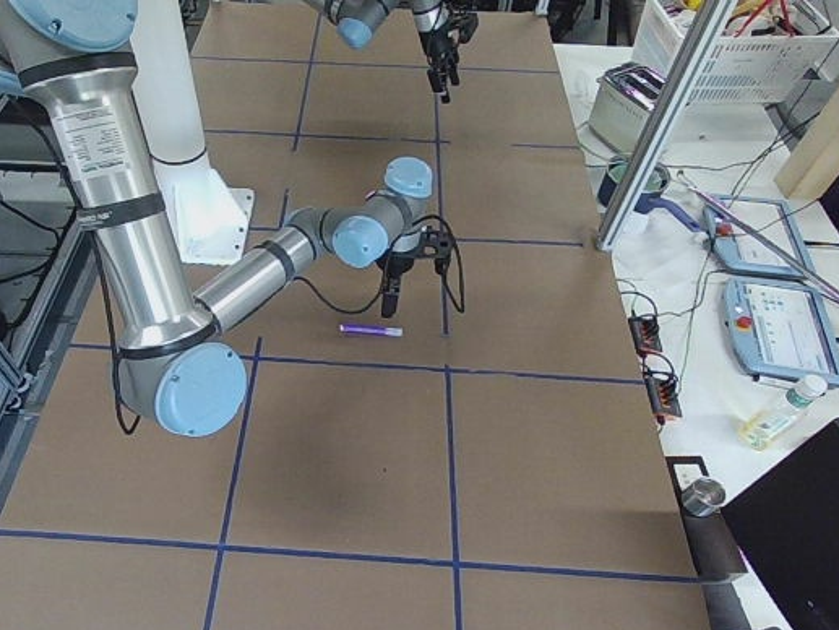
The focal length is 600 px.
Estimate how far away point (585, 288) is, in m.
1.37
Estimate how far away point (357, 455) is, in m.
1.12
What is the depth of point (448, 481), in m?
1.09
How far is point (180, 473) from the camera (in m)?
1.10
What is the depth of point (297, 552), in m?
1.02
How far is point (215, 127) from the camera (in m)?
1.72
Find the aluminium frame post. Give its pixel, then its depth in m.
(667, 120), 1.155 m
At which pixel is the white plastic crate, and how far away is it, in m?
(763, 49), 1.846 m
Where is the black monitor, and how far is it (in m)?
(795, 525), 0.854 m
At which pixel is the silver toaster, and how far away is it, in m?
(627, 94), 1.737 m
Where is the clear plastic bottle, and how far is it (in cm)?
(757, 432), 122.3 cm
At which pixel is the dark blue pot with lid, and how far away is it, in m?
(651, 198), 1.634 m
